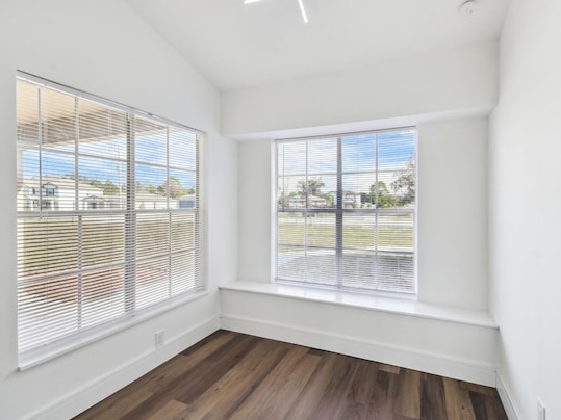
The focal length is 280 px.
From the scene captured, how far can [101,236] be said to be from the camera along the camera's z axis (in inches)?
84.4

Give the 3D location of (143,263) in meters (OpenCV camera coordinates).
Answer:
(-1.17, 0.46, 2.45)

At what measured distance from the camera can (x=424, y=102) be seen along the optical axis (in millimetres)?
2286

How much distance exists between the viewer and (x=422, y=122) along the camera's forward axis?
2.51 m

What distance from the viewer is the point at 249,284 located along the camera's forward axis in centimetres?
326

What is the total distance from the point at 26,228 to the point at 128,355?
120cm

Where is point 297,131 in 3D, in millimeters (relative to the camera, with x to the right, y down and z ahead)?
(186, -842, 2932)

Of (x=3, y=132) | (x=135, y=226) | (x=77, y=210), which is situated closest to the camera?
(x=3, y=132)

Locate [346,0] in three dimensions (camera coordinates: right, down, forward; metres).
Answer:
(0.47, -1.49, 1.92)

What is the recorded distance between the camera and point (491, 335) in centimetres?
207

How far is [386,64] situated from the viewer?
95.4 inches

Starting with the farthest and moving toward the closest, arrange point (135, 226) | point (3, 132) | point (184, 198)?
point (184, 198) > point (135, 226) > point (3, 132)

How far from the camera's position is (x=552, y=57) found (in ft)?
3.80

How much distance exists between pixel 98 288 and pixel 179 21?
220 centimetres

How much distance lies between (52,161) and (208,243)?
1.53 metres

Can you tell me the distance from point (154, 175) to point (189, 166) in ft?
1.41

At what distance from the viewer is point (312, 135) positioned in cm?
309

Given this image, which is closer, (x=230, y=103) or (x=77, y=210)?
(x=77, y=210)

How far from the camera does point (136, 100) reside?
228 cm

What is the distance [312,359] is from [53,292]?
6.76 ft

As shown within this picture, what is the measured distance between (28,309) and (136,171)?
1158 millimetres

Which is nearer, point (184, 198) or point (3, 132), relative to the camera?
point (3, 132)
